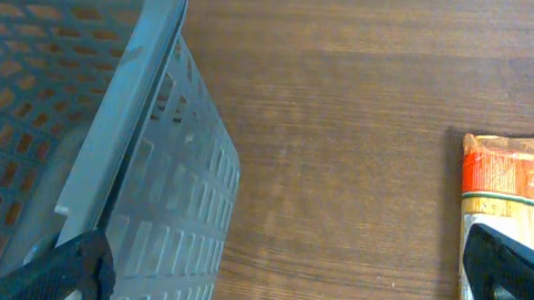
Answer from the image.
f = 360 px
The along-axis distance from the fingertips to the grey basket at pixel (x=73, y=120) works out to 0.321 metres.
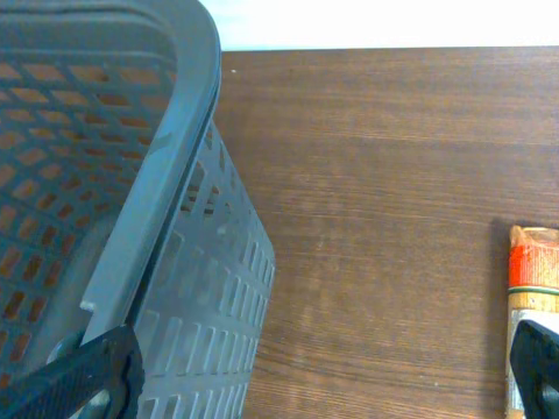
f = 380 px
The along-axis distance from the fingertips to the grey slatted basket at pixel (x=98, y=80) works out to 0.181 metres.
